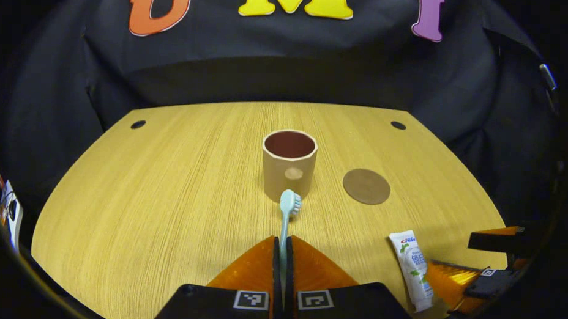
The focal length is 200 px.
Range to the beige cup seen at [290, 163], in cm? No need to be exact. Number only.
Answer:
22
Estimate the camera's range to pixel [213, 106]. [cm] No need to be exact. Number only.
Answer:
55
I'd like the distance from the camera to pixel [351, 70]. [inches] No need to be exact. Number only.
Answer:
21
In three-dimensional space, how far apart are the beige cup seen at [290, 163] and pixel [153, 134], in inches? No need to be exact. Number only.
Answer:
16
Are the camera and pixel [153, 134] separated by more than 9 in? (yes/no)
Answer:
yes
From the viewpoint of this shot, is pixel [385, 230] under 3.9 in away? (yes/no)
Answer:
no
